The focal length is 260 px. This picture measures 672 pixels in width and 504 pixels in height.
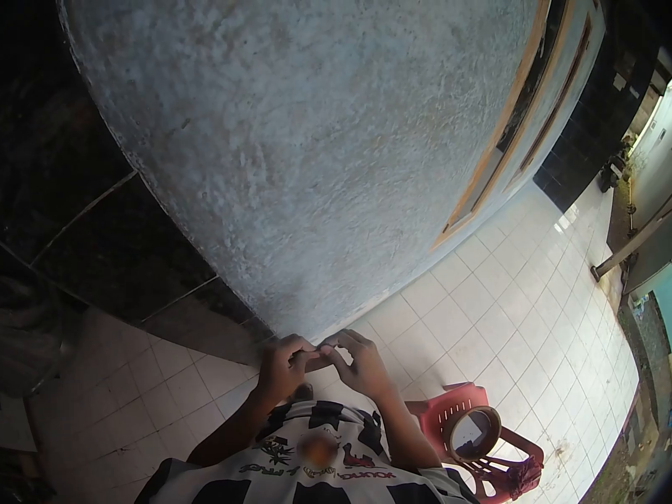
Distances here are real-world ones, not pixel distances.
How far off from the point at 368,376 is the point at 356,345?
0.185 feet

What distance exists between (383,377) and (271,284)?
0.308 m

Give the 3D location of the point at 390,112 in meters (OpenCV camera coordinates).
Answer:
(0.088, -0.218, 0.357)

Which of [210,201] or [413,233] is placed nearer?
[210,201]

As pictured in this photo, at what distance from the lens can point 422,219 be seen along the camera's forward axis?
2.763ft

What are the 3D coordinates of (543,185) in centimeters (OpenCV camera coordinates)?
(266.3, -87.1, 244.0)

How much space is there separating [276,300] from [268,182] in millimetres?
379

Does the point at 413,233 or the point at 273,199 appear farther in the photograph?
the point at 413,233

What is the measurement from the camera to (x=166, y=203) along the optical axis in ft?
0.796

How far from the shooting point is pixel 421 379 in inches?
58.18

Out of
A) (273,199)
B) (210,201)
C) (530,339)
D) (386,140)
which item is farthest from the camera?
(530,339)

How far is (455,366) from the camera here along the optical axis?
1.497 metres

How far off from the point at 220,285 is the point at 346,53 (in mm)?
418

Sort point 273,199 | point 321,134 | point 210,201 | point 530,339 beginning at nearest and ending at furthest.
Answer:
point 210,201 → point 321,134 → point 273,199 → point 530,339

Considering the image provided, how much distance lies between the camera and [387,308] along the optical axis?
1.700 metres

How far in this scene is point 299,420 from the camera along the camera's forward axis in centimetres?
42.4

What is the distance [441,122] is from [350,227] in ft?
1.014

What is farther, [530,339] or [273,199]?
[530,339]

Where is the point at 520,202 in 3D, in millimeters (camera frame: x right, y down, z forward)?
(2063, -566, 2319)

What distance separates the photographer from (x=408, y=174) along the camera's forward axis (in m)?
0.548

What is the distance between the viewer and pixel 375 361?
0.401 m

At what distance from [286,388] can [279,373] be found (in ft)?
0.096

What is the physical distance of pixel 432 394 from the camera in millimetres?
1403
